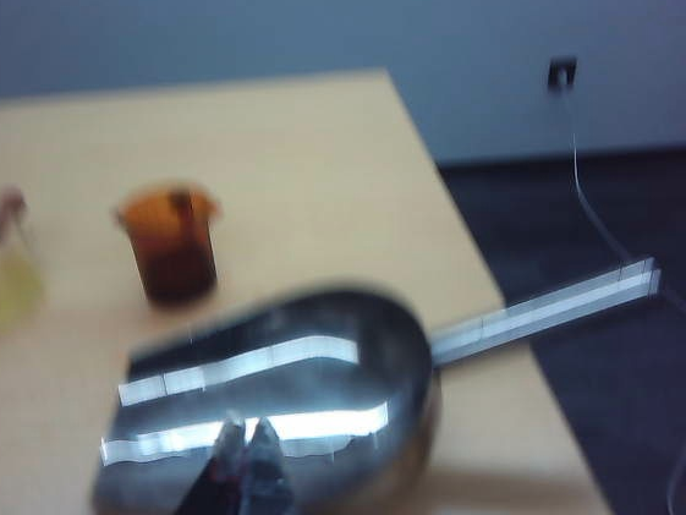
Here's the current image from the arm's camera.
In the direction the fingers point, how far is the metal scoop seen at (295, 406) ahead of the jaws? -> ~124 millimeters
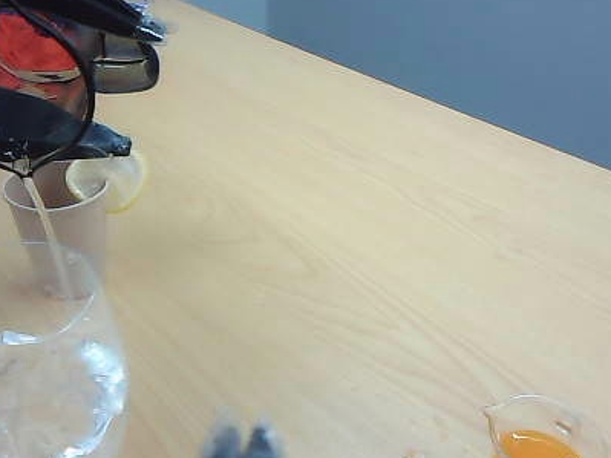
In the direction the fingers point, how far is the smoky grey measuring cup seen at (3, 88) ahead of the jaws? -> ~164 millimeters
